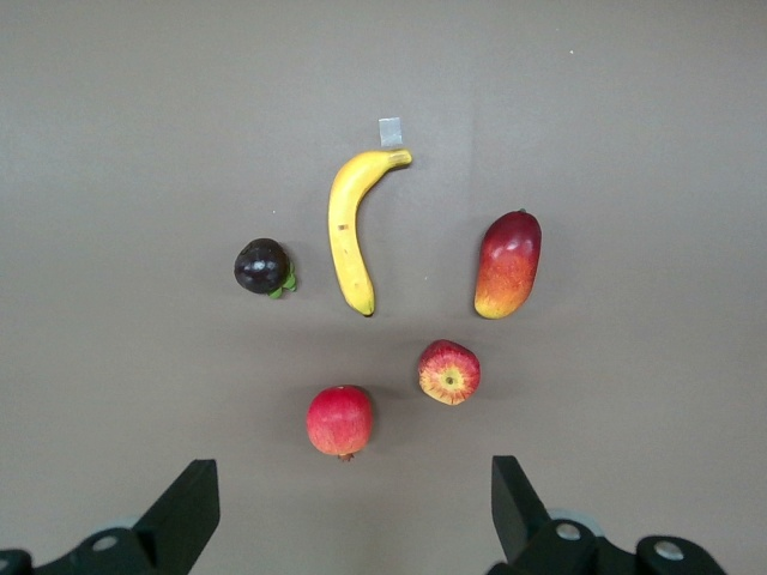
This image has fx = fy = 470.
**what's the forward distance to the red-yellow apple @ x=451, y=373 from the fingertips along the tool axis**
0.33 metres.

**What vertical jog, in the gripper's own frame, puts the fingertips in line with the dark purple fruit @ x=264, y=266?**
Move the gripper 0.06 metres up.

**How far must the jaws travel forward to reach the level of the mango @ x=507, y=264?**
About 0.33 metres along the axis.

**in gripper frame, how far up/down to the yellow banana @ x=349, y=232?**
The TCP, moving up or down in gripper coordinates to center on the yellow banana @ x=349, y=232, needs to go 0.10 metres up.

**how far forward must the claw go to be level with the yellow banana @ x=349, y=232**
0.35 metres ahead.

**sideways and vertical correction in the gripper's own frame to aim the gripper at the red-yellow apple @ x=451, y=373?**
The gripper should go 0.08 metres to the right and 0.05 metres down.

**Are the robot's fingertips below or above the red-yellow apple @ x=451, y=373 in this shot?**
In the shot, the robot's fingertips are below the red-yellow apple @ x=451, y=373.

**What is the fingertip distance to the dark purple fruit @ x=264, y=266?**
Estimated at 0.36 metres.

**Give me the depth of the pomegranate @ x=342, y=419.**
Roughly 0.51 metres from the viewpoint.

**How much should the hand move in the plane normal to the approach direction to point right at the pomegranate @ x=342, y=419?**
In the gripper's own frame, pointing the fingers straight at the pomegranate @ x=342, y=419 calls for a shift of 0.04 metres to the left and 0.11 metres down.

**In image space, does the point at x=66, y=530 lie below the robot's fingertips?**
Yes.

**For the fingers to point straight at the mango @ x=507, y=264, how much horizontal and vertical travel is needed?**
0.13 metres to the right and 0.06 metres up.

